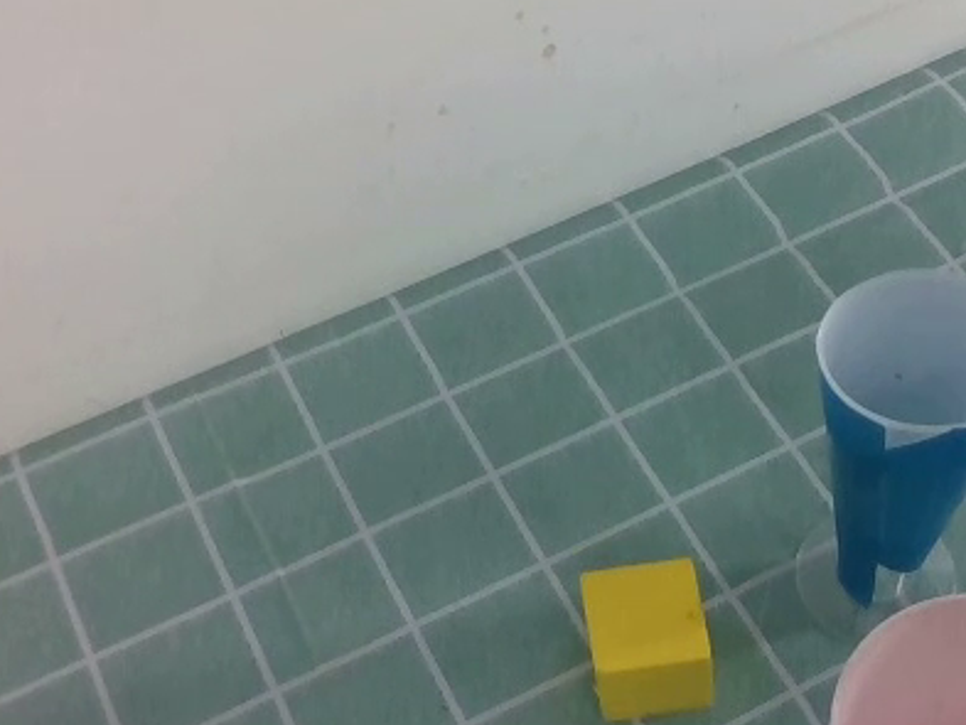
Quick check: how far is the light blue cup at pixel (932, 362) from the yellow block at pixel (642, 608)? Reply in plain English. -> Just about 4.6 inches.
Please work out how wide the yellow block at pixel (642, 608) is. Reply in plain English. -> About 1.4 inches across.
